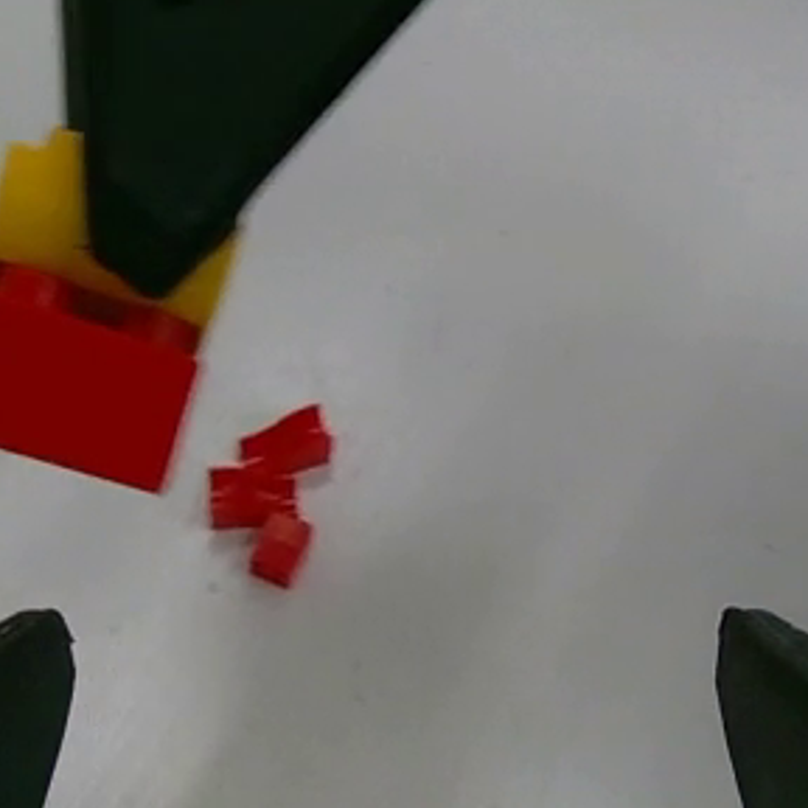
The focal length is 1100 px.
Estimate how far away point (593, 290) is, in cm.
45.8
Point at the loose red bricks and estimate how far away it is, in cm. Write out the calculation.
Position in the image: (267, 497)
Endpoints: (208, 475), (298, 497)
Apparent span = √((298 - 208)² + (497 - 475)²) = 93 px
Real span ≈ 3.2 cm
Depth = focal length · real span / apparent span = 1100 · 3.2 / 93 = 37.8 cm
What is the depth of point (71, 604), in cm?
37.0
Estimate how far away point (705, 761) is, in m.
0.379
